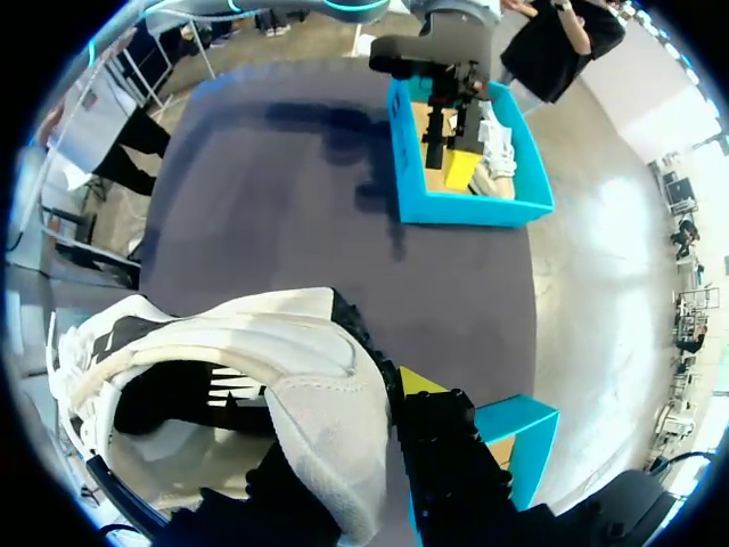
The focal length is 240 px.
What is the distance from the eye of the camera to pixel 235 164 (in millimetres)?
428

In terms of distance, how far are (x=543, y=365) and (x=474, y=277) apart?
58.60 inches

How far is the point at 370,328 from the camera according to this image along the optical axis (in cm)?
44.1

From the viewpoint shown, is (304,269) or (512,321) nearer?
(304,269)

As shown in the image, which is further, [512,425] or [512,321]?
[512,321]

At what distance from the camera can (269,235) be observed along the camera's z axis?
428 millimetres

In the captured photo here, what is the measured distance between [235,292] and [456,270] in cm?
44.8

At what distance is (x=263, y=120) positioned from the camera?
44.8 cm

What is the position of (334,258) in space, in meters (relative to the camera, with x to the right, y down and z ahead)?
(-0.087, -0.041, 0.444)

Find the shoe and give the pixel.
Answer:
[263,365]

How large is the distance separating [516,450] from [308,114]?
1.015 m

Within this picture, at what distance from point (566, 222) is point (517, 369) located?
1797 millimetres

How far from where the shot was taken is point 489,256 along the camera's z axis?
1.622 ft

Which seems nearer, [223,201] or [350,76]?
[223,201]

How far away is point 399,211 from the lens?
472mm

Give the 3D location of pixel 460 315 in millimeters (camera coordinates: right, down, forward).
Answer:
(165, 72, 471)

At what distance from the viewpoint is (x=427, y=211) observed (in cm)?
40.3

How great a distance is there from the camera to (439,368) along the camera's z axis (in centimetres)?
45.3
